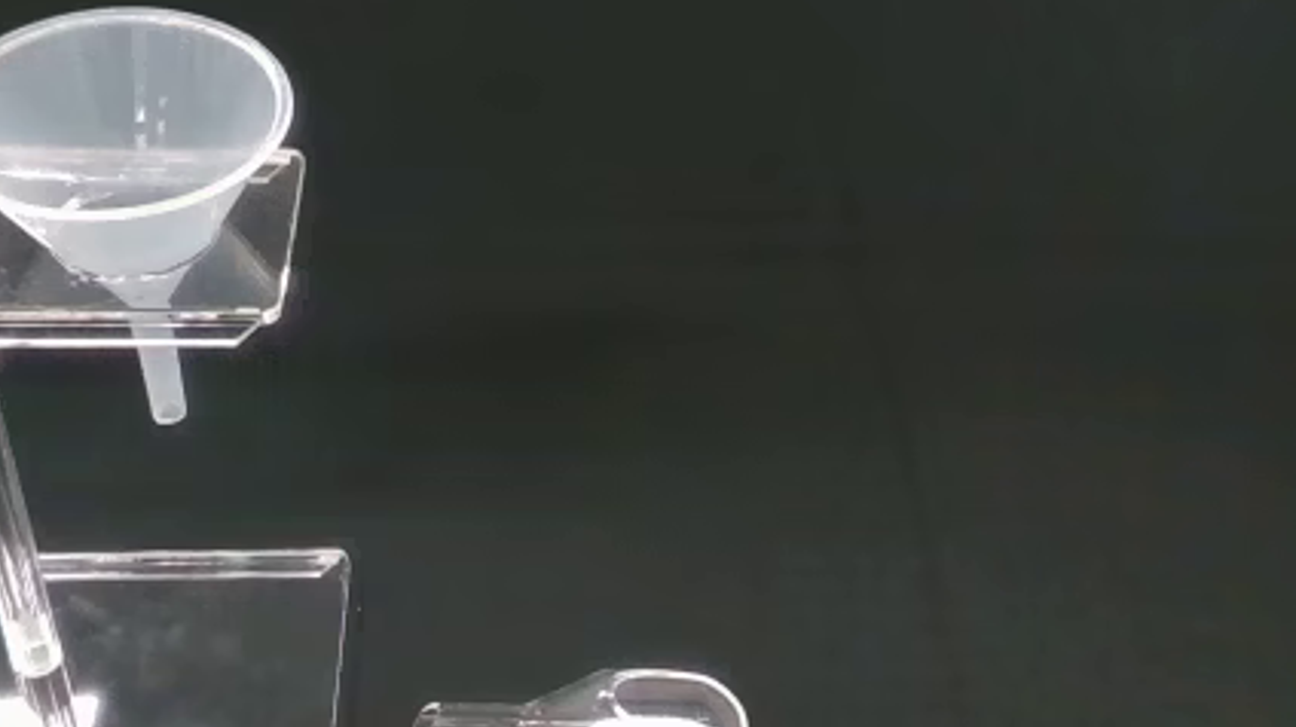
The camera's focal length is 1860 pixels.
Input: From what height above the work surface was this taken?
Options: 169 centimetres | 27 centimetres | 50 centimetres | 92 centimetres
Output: 50 centimetres
